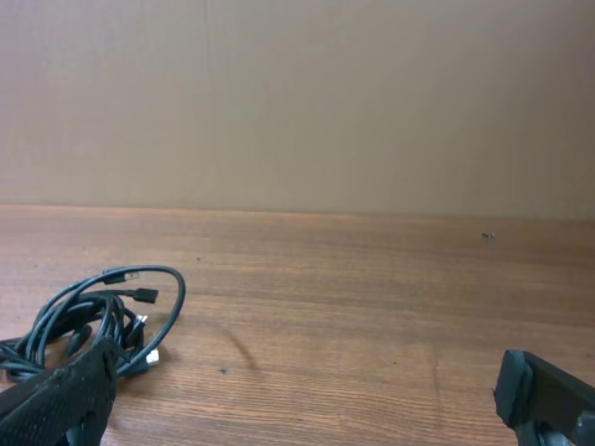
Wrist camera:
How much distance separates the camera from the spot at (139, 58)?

58.1cm

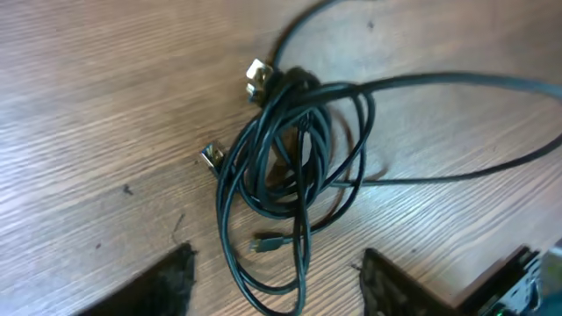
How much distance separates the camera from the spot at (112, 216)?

17.6cm

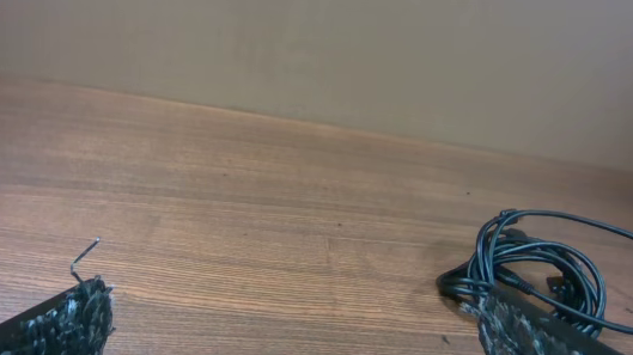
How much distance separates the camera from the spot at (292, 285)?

32.9cm

